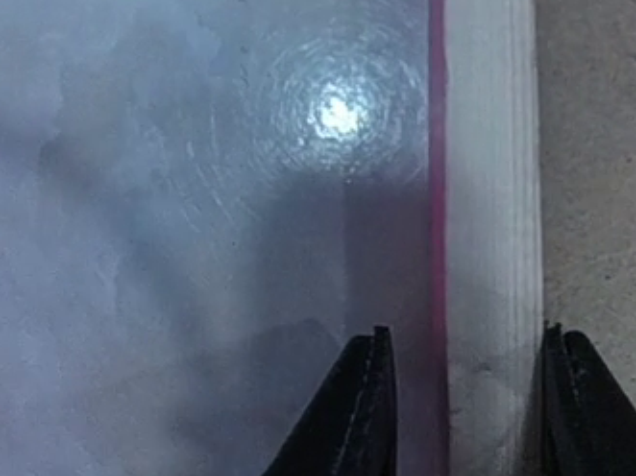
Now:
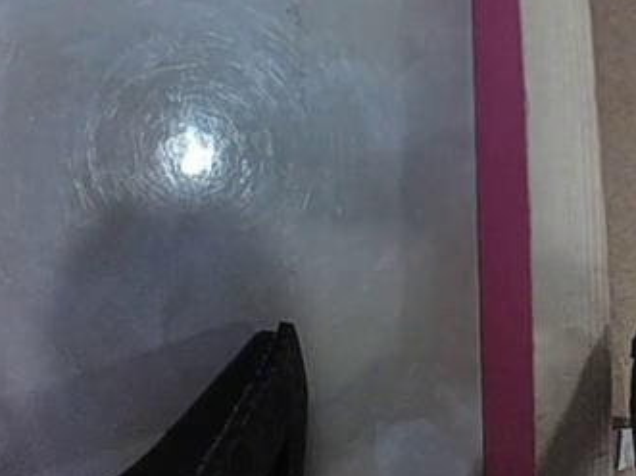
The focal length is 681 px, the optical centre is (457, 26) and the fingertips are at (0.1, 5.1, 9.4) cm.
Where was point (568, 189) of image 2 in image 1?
[492, 166]
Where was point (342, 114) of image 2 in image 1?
[285, 86]
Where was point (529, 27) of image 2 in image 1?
out of view
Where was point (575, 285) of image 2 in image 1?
[498, 274]
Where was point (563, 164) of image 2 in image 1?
[488, 138]
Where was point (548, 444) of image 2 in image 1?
[467, 450]
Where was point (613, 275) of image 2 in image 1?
[561, 262]
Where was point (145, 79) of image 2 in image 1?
[99, 63]
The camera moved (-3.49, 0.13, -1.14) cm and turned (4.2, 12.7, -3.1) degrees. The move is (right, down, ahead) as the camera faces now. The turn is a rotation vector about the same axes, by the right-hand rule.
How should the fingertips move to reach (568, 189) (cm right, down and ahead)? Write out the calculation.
In image 1: (492, 166)
Lens distortion: small
With the camera's turn undone = (492, 166) rotated by (-4.2, -12.7, 3.1) degrees = (330, 219)
Disparity in x = 330 - 568 = -238 px
Pixels from centre = 330 - 457 = -127 px
Depth = (focal length * move right - pixels from centre * move ahead) / disparity = (681 * (-3.49) - (-127) * (-1.14)) / (-238) = (-2376.69 - 144.78) / (-238) = -2521.47 / (-238) = 10.6 cm
Right of the camera = (x - centre x) * depth / focal length = (568 - 457) * 10.6 / 681 = 1.7 cm
Down from the camera = (y - centre y) * depth / focal length = (189 - 26) * 10.6 / 681 = 2.5 cm
From the fingertips = (right, down, depth) - fingertips = (1.7, 2.5, 10.6) - (0.1, 5.1, 9.4) = (1.6, -2.6, 1.2) cm
Would closing now pinch that exact spot? no
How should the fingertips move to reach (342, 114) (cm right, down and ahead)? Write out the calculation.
In image 1: (285, 86)
Lens distortion: small
With the camera's turn undone = (285, 86) rotated by (-4.2, -12.7, 3.1) degrees = (105, 130)
Disparity in x = 105 - 342 = -237 px
Pixels from centre = 105 - 457 = -352 px
Depth = (focal length * move right - pixels from centre * move ahead) / disparity = (681 * (-3.49) - (-352) * (-1.14)) / (-237) = (-2376.69 - 401.28) / (-237) = -2777.97 / (-237) = 11.7 cm
Right of the camera = (x - centre x) * depth / focal length = (342 - 457) * 11.7 / 681 = -2.0 cm
Down from the camera = (y - centre y) * depth / focal length = (114 - 26) * 11.7 / 681 = 1.5 cm
From the fingertips = (right, down, depth) - fingertips = (-2.0, 1.5, 11.7) - (0.1, 5.1, 9.4) = (-2.1, -3.6, 2.3) cm
Would closing now pinch that exact spot? no
